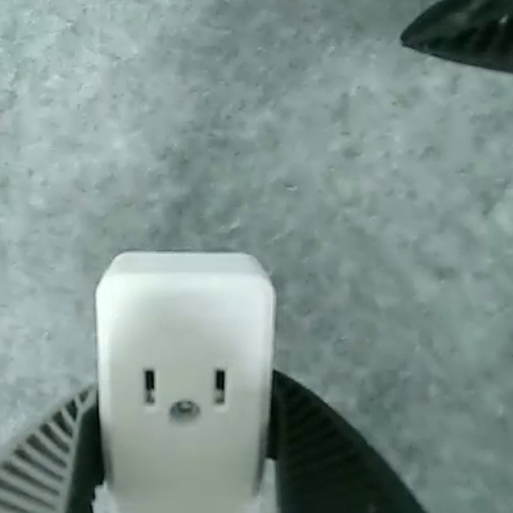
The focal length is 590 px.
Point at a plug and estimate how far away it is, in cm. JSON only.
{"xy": [186, 320], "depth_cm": 10.0}
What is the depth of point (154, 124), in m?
0.182
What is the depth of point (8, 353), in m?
0.204
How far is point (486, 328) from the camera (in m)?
0.151
